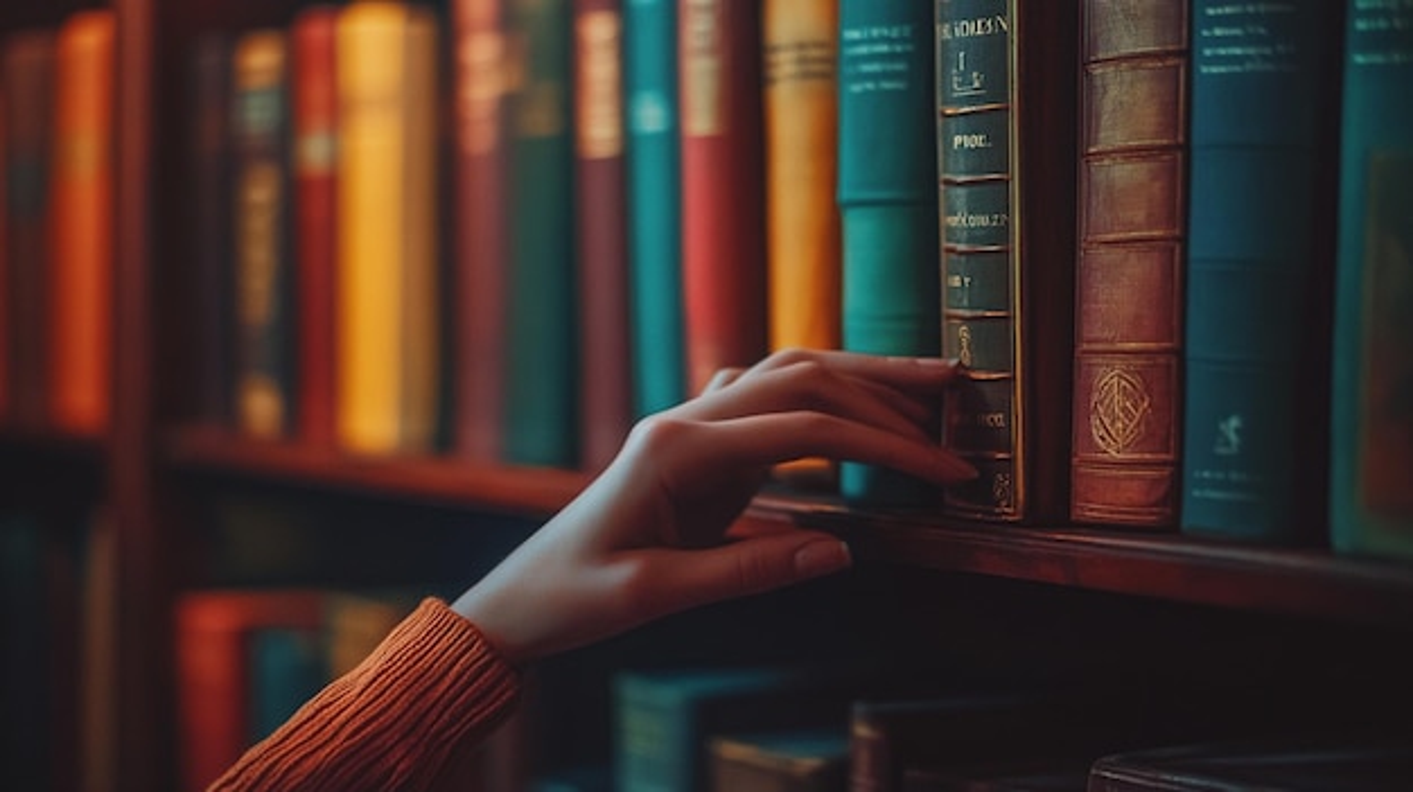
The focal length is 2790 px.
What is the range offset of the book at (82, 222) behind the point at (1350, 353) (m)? 0.60
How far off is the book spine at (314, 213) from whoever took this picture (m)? 1.38
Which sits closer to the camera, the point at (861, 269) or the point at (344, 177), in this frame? point at (861, 269)
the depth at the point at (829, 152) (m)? 1.11
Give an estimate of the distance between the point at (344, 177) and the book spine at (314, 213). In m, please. 0.03
